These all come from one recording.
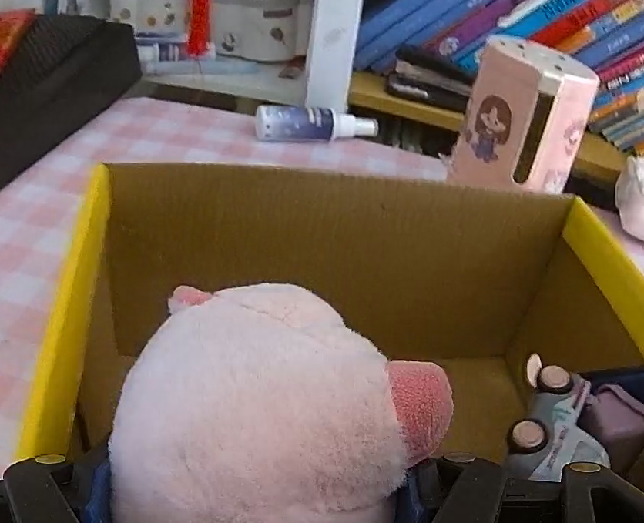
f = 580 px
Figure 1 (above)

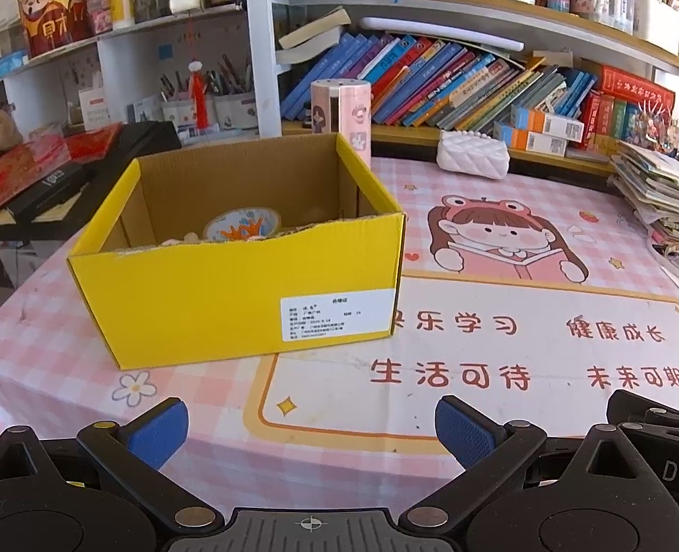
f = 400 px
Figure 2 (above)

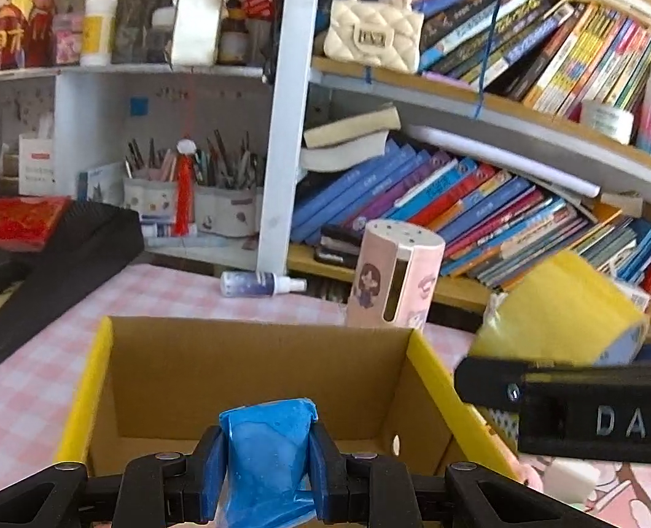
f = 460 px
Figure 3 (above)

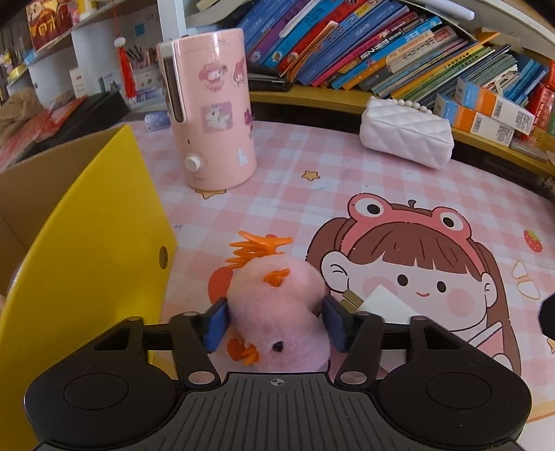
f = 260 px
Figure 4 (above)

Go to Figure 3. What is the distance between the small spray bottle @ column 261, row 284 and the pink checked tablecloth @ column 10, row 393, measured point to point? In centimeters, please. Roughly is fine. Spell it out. thirty-five centimetres
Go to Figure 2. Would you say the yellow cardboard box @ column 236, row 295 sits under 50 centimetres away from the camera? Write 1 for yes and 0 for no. 1
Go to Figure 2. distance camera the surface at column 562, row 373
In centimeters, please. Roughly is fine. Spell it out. thirty centimetres
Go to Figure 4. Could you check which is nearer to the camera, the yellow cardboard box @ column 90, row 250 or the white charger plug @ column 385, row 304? the yellow cardboard box
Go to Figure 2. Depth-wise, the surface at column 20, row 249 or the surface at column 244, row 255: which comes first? the surface at column 244, row 255
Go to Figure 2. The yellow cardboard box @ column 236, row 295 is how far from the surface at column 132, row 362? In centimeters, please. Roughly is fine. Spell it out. twelve centimetres
